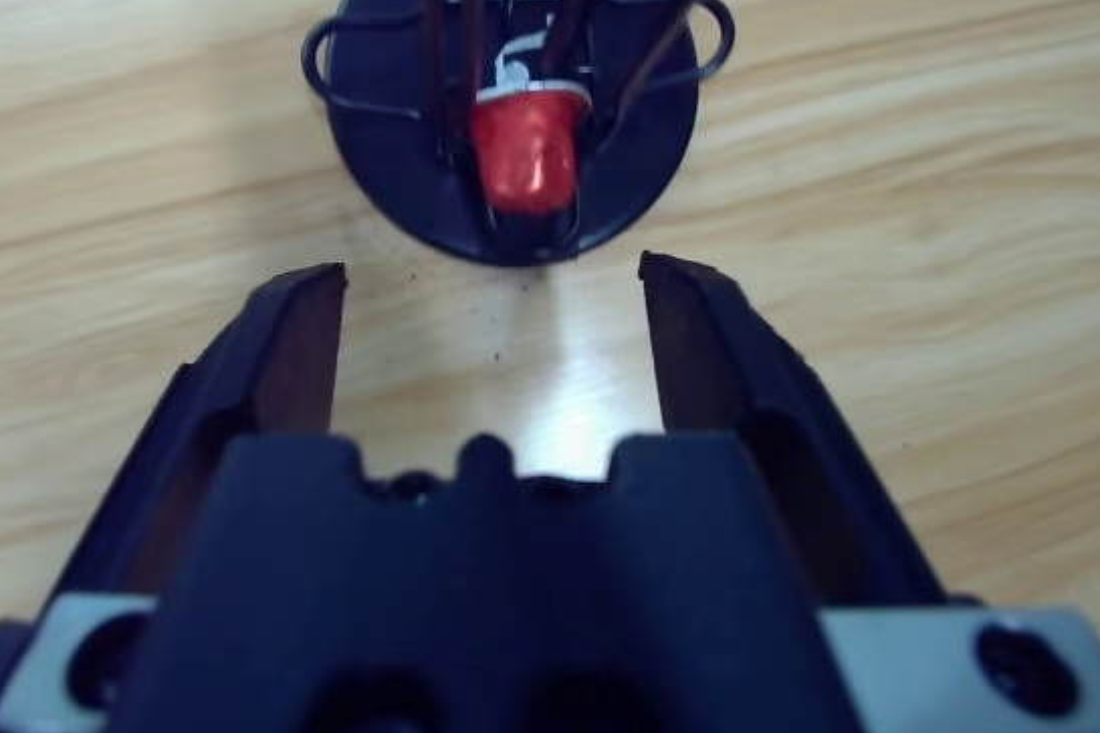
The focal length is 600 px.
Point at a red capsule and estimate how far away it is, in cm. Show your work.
Location: (529, 150)
Opposite edges: (471, 115), (581, 132)
Span in the image = sqrt((581 - 471)^2 + (132 - 115)^2) = 111 px
Real span ≈ 2.8 cm
Depth = focal length * real span / span in the image = 600 * 2.8 / 111 = 15.1 cm
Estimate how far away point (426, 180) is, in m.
0.17
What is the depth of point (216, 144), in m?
0.18
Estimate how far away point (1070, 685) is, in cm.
4.3
